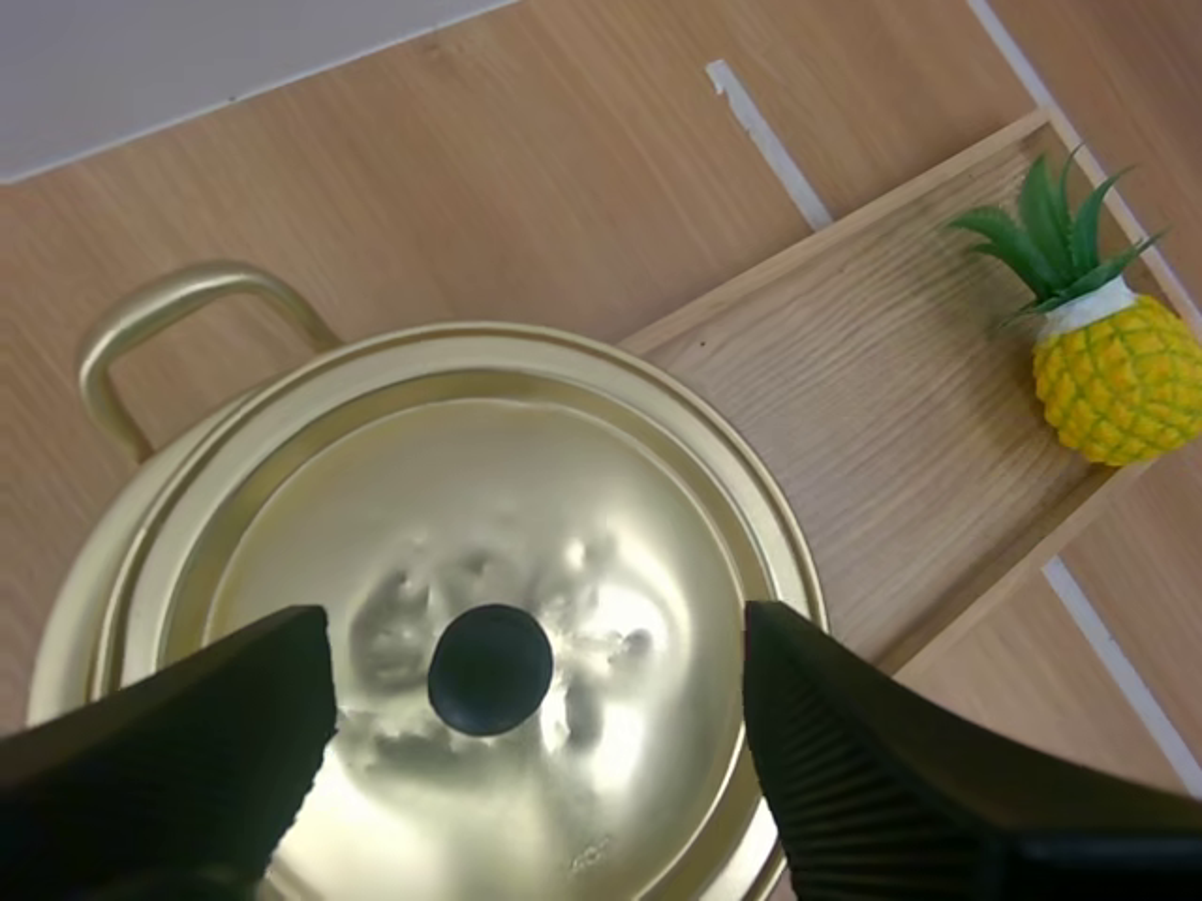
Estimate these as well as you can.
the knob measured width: 2.7 centimetres
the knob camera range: 15.4 centimetres
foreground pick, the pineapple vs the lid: The lid
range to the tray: 30.0 centimetres
